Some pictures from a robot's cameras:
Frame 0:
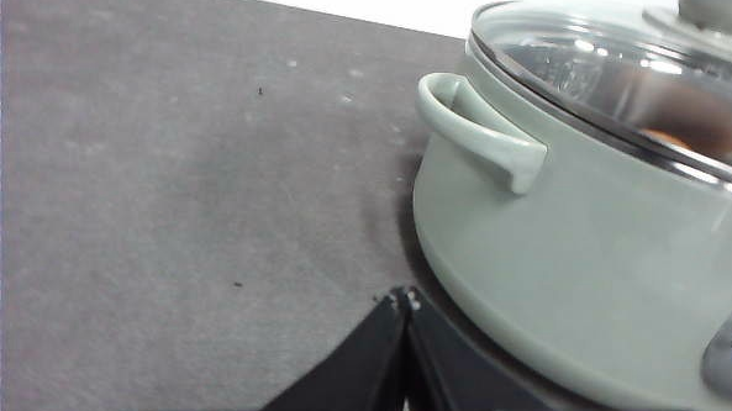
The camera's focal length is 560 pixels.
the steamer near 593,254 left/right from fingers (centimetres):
right by 7.7
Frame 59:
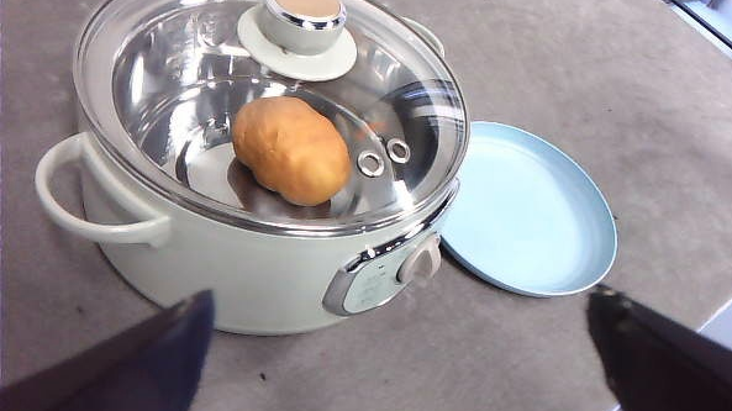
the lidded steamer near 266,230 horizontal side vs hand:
left
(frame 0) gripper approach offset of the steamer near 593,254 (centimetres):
9.1
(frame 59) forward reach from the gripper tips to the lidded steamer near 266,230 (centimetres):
14.4
